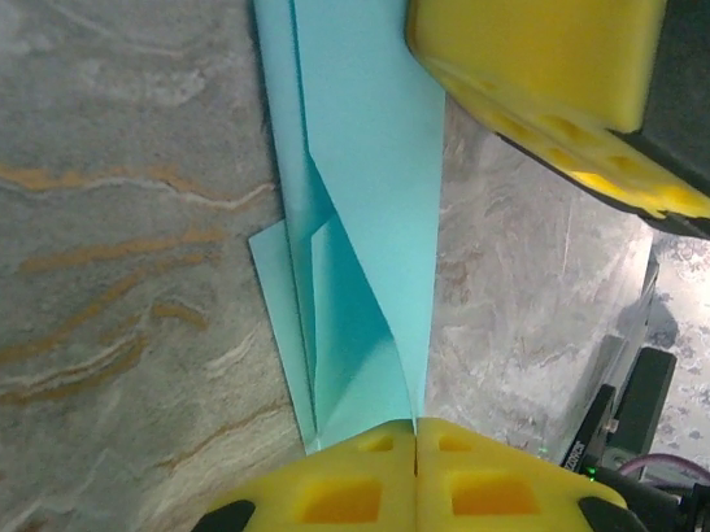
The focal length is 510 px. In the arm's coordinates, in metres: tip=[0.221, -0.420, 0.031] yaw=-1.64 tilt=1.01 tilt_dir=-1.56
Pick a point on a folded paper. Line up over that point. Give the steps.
Folded paper: at (366, 138)
Where the gripper would land: (356, 421)
Gap right in the image ~ 0.005 m
Gap up in the image ~ 0.054 m
Image right, in the arm's axes = (cos(yaw), sin(yaw)) = (cos(-1.64), sin(-1.64)) = (-0.069, -0.998)
Image up, in the arm's axes = (-sin(yaw), cos(yaw)) = (0.998, -0.069)
Move = gap right * image right + gap up * image up = 0.005 * (-0.069, -0.998) + 0.054 * (0.998, -0.069) = (0.054, -0.009) m
Goal = tip + move = (0.221, -0.420) + (0.054, -0.009) = (0.275, -0.429) m
Length of the move = sqrt(0.054**2 + (-0.009)**2) = 0.055 m
Lined up to begin with (within 0.02 m)? 0.055 >= 0.02, so no
